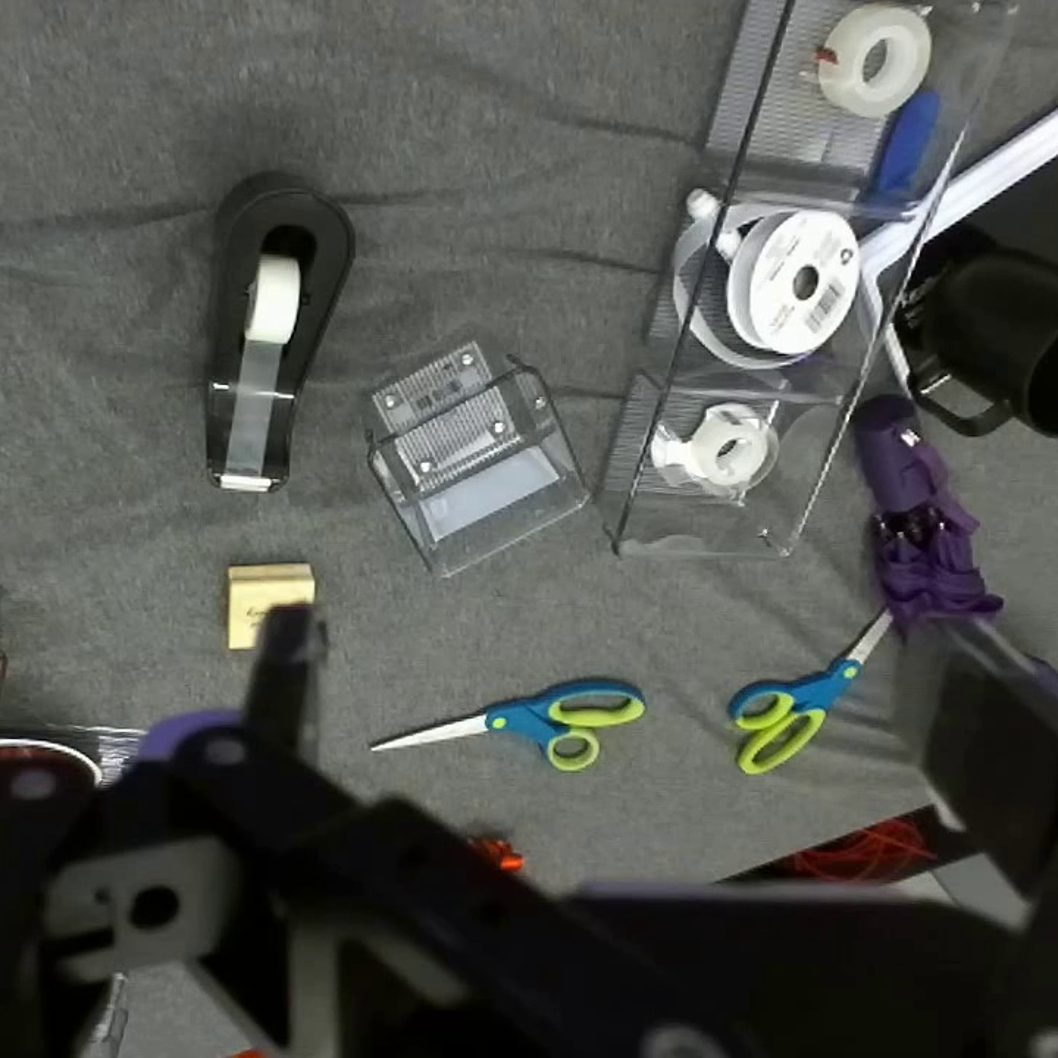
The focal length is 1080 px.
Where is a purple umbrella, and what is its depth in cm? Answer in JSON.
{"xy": [926, 526], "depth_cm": 74.9}
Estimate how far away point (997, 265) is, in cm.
63.4
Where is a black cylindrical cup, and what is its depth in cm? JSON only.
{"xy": [1044, 340], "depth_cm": 57.4}
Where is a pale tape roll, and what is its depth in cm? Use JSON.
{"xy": [279, 274], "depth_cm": 52.8}
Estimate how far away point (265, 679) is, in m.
0.132
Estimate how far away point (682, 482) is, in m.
0.718
